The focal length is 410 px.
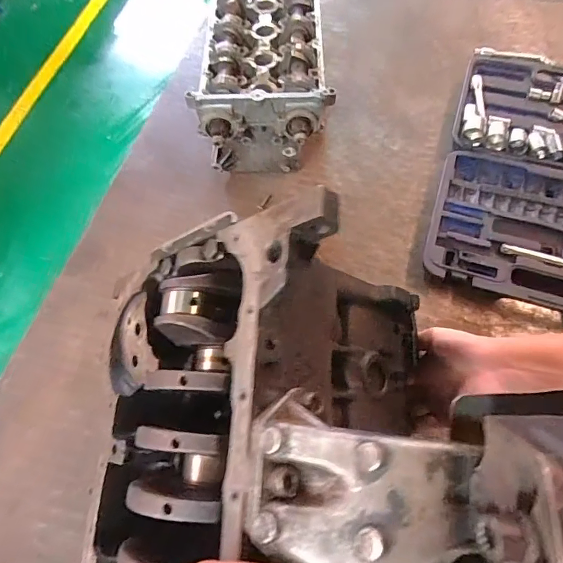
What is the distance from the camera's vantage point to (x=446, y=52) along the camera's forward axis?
95.2cm

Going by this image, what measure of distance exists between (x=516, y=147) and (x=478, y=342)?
50.5cm

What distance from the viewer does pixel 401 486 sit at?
0.217m

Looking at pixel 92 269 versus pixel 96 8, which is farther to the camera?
pixel 96 8

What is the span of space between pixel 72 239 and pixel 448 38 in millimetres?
1445

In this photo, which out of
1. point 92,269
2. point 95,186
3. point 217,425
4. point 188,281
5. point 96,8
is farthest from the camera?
point 96,8

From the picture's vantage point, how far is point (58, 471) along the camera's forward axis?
1.919ft

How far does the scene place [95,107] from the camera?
5.826 feet

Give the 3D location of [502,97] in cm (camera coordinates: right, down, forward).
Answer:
(45.2, -37.8, 84.8)

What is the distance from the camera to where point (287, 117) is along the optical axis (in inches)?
27.07

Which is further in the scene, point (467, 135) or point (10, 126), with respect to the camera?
point (10, 126)

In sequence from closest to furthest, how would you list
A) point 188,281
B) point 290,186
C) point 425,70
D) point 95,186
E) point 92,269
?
1. point 188,281
2. point 92,269
3. point 290,186
4. point 425,70
5. point 95,186

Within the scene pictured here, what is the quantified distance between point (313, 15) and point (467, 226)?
512 mm

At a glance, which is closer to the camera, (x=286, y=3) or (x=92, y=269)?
(x=92, y=269)

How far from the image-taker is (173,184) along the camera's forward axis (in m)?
0.838

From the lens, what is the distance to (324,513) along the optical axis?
0.731ft

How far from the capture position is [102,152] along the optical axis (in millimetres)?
1745

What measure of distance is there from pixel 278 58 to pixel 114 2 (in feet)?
5.668

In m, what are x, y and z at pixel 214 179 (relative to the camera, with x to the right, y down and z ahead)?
(-0.134, -0.206, 0.829)

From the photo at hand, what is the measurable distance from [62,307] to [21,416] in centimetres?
17.7

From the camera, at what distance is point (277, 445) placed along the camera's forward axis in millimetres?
238

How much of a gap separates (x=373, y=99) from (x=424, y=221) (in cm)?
35.7

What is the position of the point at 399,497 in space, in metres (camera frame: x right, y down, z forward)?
(0.060, 0.111, 0.215)
